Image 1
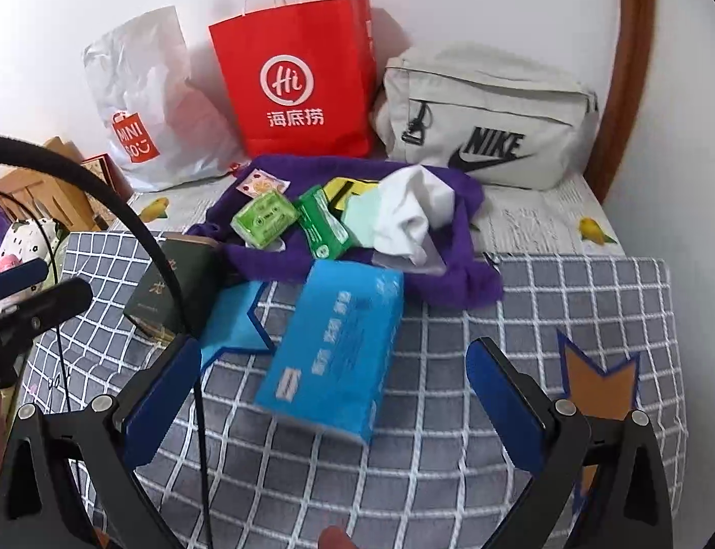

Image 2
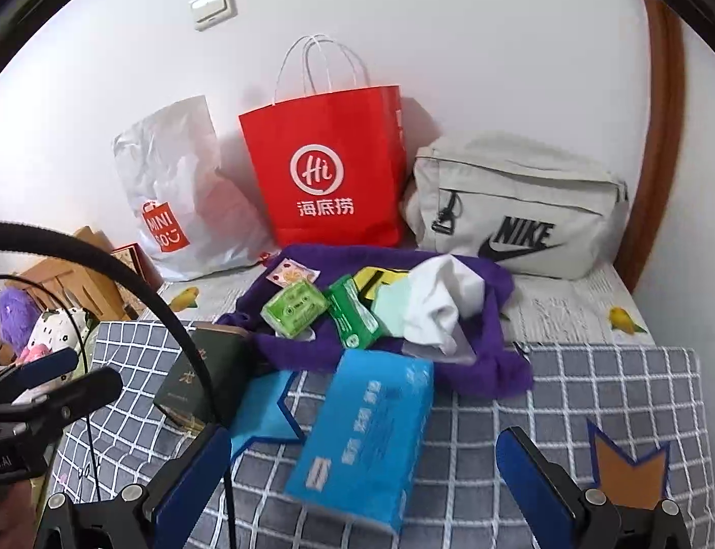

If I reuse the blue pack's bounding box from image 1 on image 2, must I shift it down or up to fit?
Down.
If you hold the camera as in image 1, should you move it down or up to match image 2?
Up.
